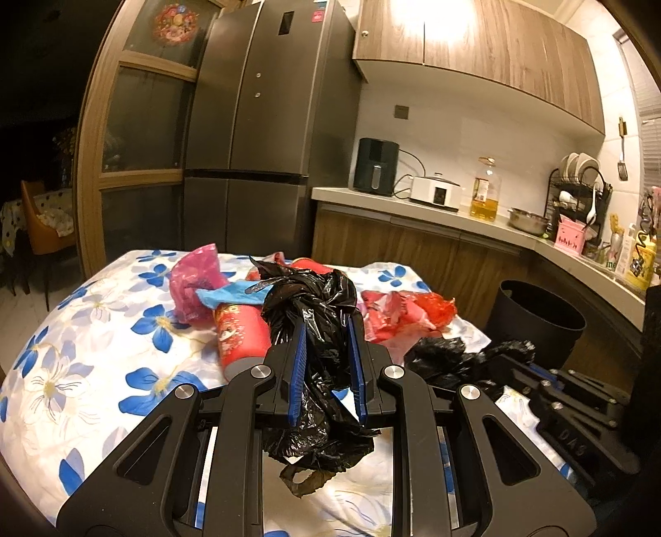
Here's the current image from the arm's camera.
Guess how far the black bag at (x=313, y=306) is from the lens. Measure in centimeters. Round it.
13 centimeters

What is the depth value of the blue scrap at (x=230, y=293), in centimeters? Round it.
26 centimeters

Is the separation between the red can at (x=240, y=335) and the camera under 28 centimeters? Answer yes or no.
yes

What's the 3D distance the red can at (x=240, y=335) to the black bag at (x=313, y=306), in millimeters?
127 millimeters

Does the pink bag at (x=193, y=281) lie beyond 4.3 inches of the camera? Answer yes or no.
yes

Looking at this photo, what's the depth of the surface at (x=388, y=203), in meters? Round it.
0.96 meters

